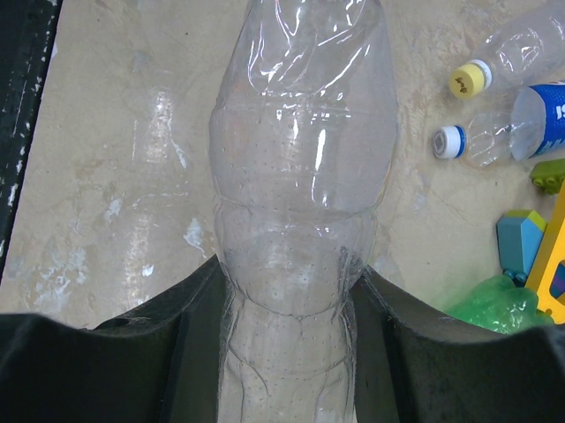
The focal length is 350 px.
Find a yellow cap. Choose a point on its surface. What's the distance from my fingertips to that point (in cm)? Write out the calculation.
Where the fingertips would meet: at (286, 258), depth ≈ 14.9 cm
Yellow cap: at (468, 81), depth ≈ 31.2 cm
Forward = object depth − fingertip depth = 31.2 − 14.9 = 16.3 cm
Right of the fingertips ≈ 16.3 cm
Down from the fingertips ≈ -14.1 cm
Straight-line distance = √(forward² + right² + down²) = √(16.3² + 16.3² + (-14.1)²) = 27.0 cm
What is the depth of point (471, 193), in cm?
34.7
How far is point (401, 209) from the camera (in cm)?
33.1
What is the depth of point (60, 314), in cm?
27.2
